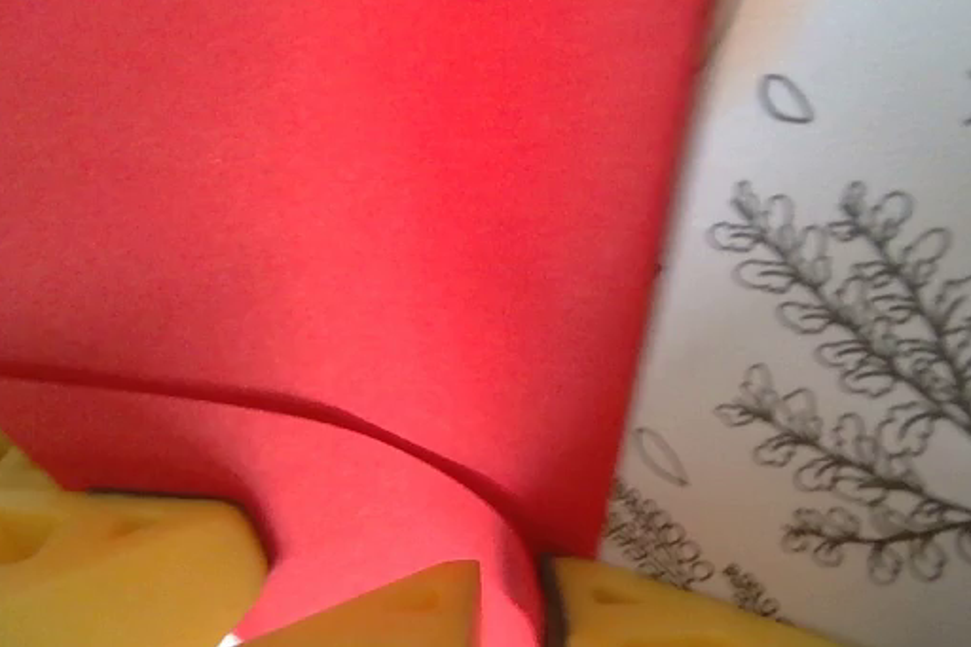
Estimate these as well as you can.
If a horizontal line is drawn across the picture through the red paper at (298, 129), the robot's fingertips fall below it.
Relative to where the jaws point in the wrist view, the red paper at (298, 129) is 5.5 cm up.
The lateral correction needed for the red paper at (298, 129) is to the left.
